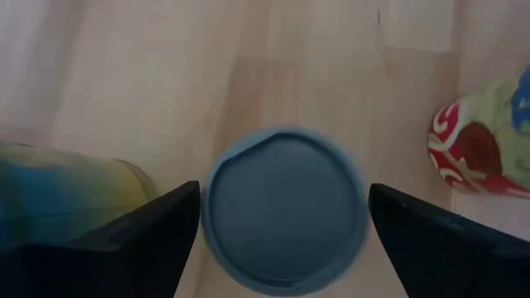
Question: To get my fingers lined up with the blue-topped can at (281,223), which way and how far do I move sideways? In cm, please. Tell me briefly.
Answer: Roughly 0.4 cm to the left for the blue-topped can at (281,223).

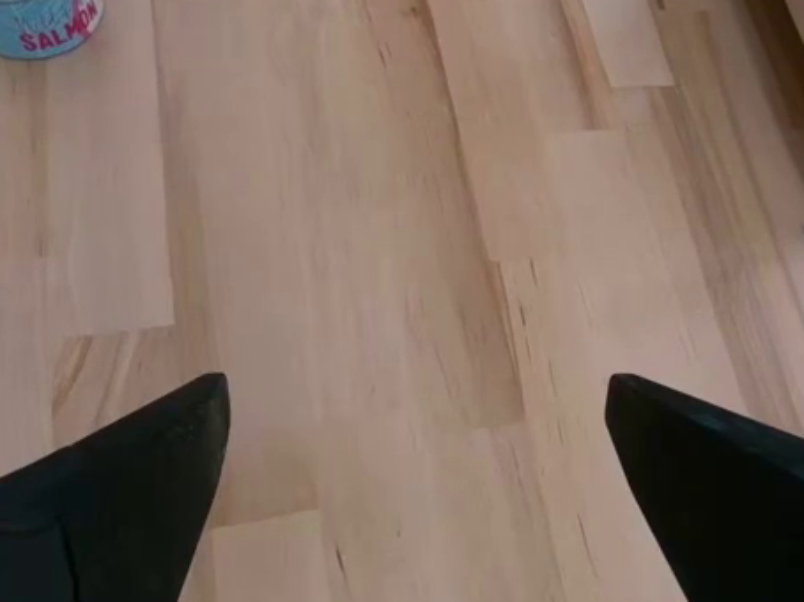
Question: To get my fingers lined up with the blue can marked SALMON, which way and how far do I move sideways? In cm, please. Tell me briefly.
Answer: Roughly 15.3 cm to the left for the blue can marked SALMON.

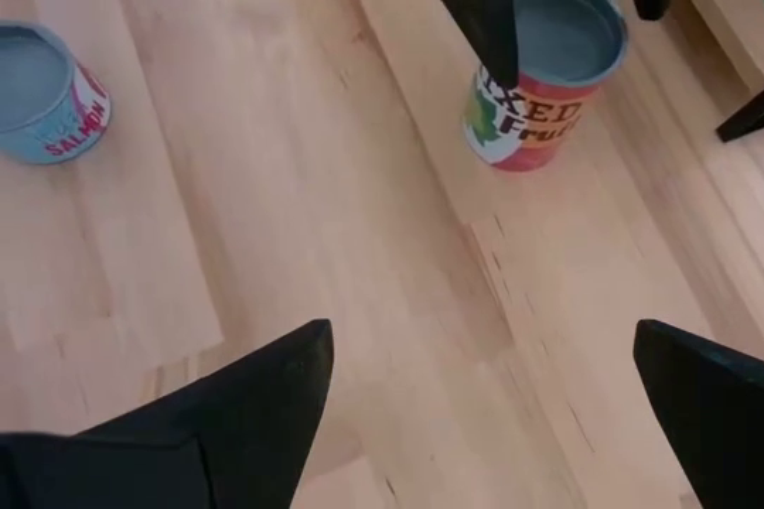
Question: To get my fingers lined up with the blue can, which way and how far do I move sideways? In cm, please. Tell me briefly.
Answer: Roughly 21.3 cm to the left for the blue can.

